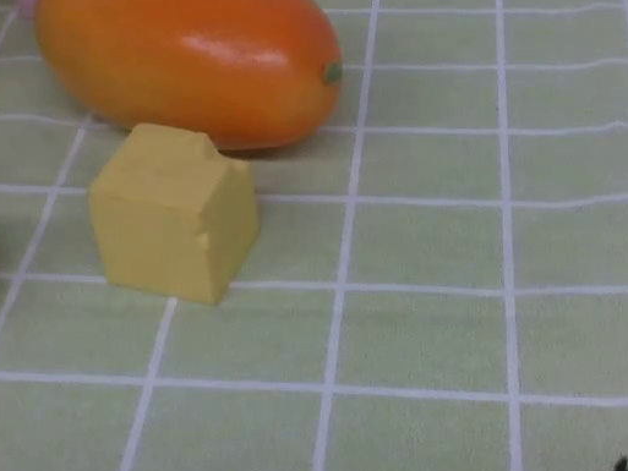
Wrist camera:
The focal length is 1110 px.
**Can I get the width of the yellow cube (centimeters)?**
Just about 5.2 centimetres.

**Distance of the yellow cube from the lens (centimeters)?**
Looks like 29.9 centimetres.

